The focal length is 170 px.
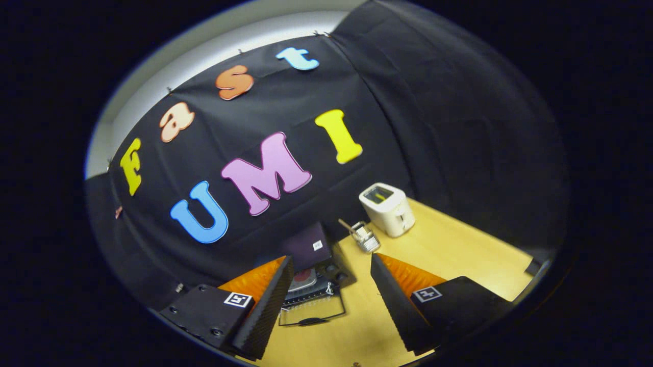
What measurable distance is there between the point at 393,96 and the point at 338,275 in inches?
38.26

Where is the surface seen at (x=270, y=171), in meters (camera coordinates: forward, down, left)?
(0.727, -0.098, 0.277)

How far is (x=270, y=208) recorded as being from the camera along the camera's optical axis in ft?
2.471

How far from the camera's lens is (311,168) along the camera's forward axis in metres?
0.783

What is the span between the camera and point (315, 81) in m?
0.707

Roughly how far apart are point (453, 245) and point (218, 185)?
982 millimetres

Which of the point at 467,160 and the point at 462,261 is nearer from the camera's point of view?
the point at 462,261

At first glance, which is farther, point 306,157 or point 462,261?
point 306,157

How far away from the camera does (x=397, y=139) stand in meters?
0.900

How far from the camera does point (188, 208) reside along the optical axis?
0.614 meters

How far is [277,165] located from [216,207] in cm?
38.2

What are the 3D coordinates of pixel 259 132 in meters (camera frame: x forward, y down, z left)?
(0.682, -0.307, 0.327)

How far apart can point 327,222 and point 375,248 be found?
33.1 centimetres

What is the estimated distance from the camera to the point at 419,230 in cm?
55.6

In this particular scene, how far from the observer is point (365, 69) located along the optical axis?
716 mm

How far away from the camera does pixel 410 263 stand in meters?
0.443

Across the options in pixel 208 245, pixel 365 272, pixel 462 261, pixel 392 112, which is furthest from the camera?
pixel 392 112
